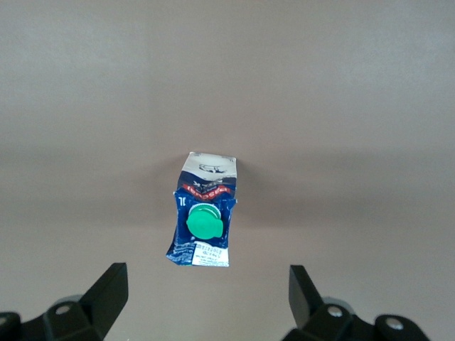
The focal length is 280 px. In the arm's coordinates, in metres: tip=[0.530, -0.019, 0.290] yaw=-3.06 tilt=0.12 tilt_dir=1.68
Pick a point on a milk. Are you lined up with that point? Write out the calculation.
Milk: pixel (202, 214)
Spot straight below the gripper: (216, 207)
Error right in the image: about -0.012 m
Error up in the image: about -0.004 m
Image right, in the arm's axes = (cos(yaw), sin(yaw)) = (cos(-3.06), sin(-3.06)) = (-0.997, -0.082)
Image up, in the arm's axes = (-sin(yaw), cos(yaw)) = (0.082, -0.997)
Move = error right * image right + error up * image up = -0.012 * (-0.997, -0.082) + (-0.004) * (0.082, -0.997) = (0.012, 0.005) m
Target = tip + move = (0.530, -0.019) + (0.012, 0.005) = (0.542, -0.014) m
Distance to move = sqrt(0.012^2 + 0.005^2) = 0.013 m
Lined up (within 0.02 m)? 0.013 < 0.02, so yes
